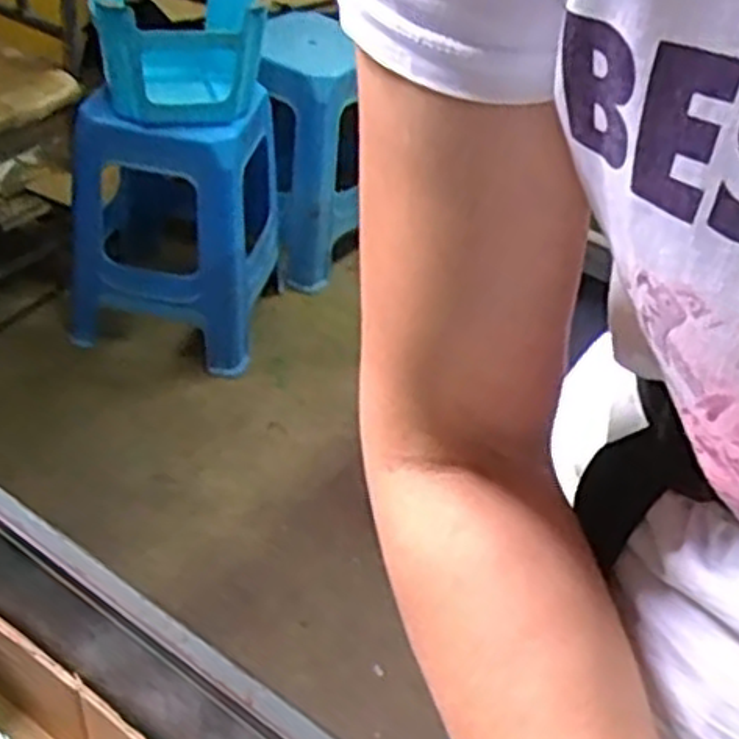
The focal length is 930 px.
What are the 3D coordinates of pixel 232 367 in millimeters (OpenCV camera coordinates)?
(-256, -2, 1716)

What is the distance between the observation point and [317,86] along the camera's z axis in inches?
71.59

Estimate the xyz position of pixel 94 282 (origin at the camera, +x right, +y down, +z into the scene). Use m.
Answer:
(-0.479, -0.152, 1.609)

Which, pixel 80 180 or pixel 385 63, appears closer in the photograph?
pixel 385 63

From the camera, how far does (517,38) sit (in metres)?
0.237

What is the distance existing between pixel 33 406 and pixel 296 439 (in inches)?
17.81

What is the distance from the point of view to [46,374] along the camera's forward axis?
1.648 metres

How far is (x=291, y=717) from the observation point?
513mm

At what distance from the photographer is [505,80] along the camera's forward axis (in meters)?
0.245

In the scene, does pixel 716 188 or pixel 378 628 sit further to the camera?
pixel 378 628

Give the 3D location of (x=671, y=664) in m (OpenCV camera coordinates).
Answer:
(0.108, 0.106, 0.331)

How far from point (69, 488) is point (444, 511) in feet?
4.072

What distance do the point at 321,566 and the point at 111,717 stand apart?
807mm

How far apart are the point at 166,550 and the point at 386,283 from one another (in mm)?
1184

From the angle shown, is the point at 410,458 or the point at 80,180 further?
the point at 80,180

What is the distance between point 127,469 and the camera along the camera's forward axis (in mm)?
1500

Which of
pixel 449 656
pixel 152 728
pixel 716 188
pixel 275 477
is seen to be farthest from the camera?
pixel 275 477

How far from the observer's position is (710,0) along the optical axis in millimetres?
190

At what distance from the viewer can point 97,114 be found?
1.550 m

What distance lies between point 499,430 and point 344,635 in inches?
42.05

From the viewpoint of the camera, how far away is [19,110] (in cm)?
151.5

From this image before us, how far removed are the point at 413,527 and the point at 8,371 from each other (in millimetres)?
1473

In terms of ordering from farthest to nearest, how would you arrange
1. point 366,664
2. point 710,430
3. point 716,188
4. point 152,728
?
1. point 366,664
2. point 152,728
3. point 710,430
4. point 716,188
